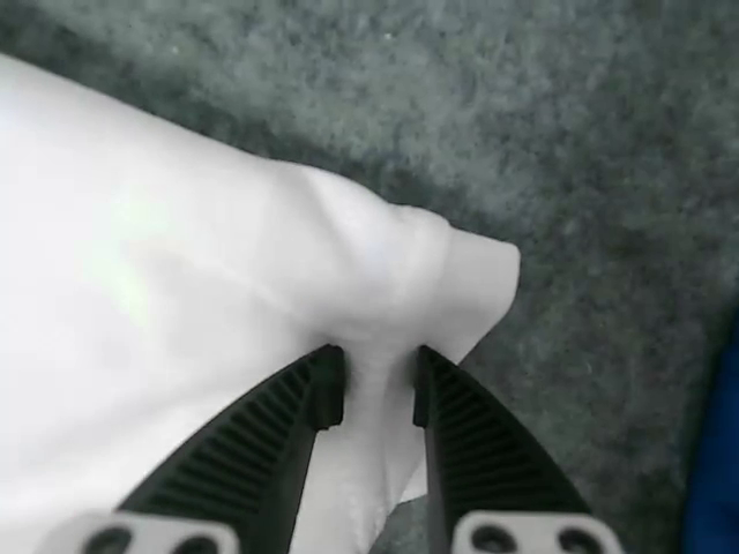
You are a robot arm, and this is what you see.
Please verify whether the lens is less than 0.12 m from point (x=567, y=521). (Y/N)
Y

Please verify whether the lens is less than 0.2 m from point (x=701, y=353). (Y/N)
Y

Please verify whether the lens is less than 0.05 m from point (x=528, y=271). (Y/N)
N

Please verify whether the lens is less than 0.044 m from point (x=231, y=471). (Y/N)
N

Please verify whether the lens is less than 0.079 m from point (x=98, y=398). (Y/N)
N

